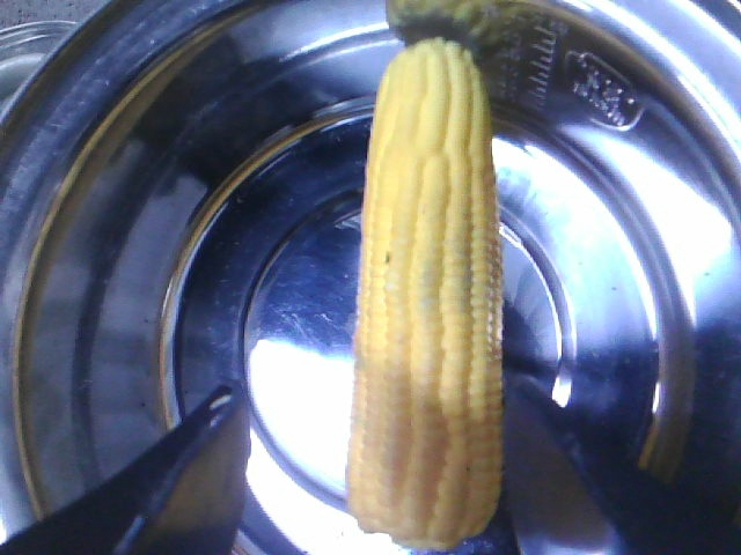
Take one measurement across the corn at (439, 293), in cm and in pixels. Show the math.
Physical size ~ 3.1 cm
Edges: (359, 289), (500, 297)
Apparent size = sqrt((500 - 359)**2 + (297 - 289)**2) = 141 px
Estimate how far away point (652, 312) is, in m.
0.174
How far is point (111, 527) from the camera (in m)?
0.069
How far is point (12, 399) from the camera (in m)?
0.163
